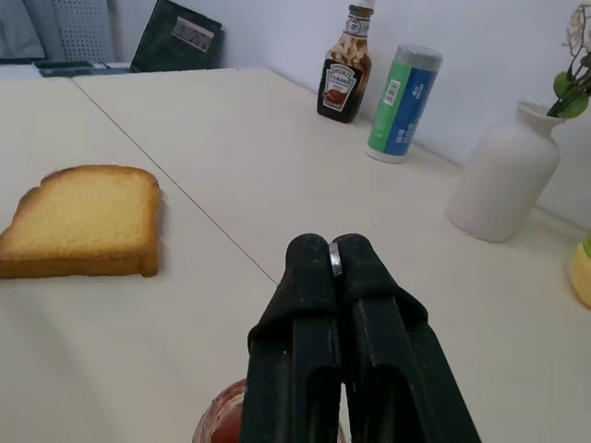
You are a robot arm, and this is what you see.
<question>whether pixel (69,99) is farther from the viewer than pixel (233,322)</question>
<answer>yes</answer>
<question>Give the depth of pixel (54,312) relative to the camera.</question>
<answer>9.4in</answer>
<question>Calculate the distance from pixel (233,322) to pixel (54,24).</question>
<answer>50.2in</answer>
<question>how far is it pixel (69,99) to pixel (54,312)</question>
<answer>14.8in</answer>
<question>Please verify whether the lens is less than 50in from pixel (217,43).</question>
<answer>yes</answer>
